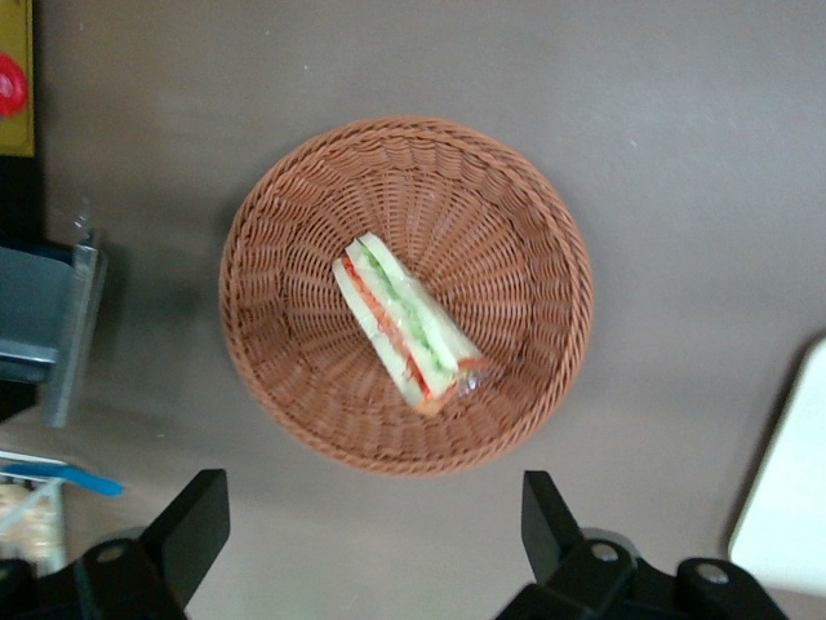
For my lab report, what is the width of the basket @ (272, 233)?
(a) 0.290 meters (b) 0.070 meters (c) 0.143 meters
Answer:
(a) 0.290 meters
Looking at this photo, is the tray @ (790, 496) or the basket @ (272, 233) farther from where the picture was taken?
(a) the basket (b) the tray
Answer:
(b) the tray
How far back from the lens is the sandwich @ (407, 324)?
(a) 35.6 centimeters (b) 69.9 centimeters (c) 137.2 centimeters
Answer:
(a) 35.6 centimeters
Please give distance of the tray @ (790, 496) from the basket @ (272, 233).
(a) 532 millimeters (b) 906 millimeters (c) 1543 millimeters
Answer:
(a) 532 millimeters
